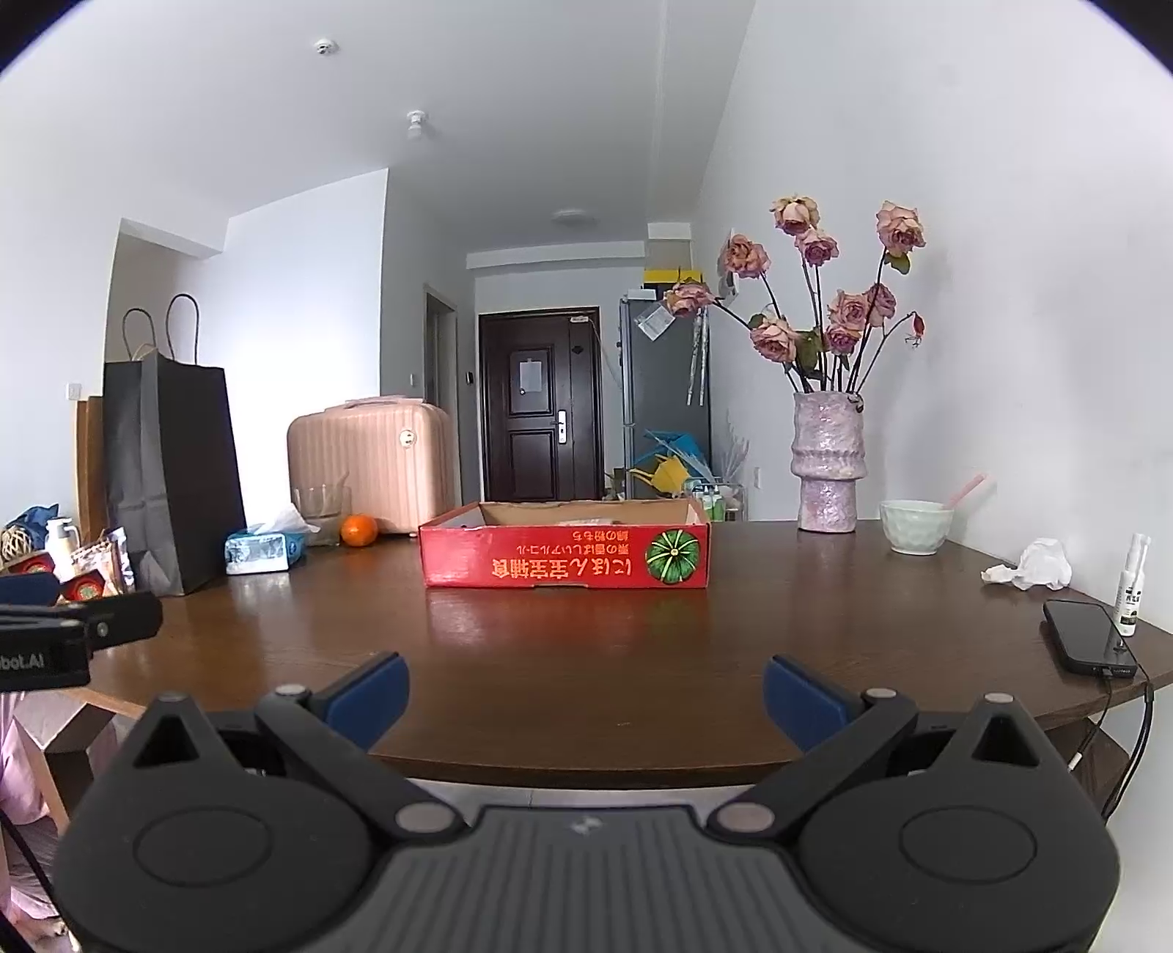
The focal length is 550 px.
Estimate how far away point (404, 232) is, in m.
3.065
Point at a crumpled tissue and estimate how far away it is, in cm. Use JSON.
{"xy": [1031, 567], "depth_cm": 46.7}
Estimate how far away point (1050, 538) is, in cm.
50.5
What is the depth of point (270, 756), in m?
0.073
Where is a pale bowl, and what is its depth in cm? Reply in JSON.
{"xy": [917, 525], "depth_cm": 64.9}
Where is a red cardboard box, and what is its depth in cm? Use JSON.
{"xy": [565, 558], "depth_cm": 57.6}
